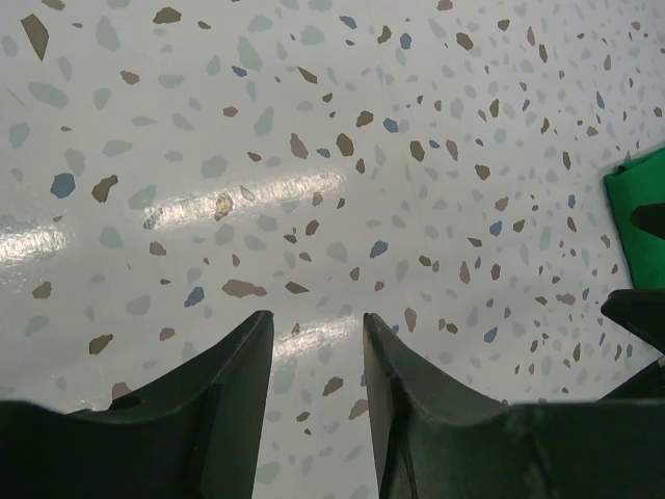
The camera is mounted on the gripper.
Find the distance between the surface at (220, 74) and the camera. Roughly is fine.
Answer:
29 cm
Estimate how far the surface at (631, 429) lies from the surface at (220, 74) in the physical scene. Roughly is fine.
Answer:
31 cm
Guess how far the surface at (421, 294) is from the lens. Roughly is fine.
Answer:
35 cm
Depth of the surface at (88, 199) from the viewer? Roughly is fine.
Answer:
25 cm
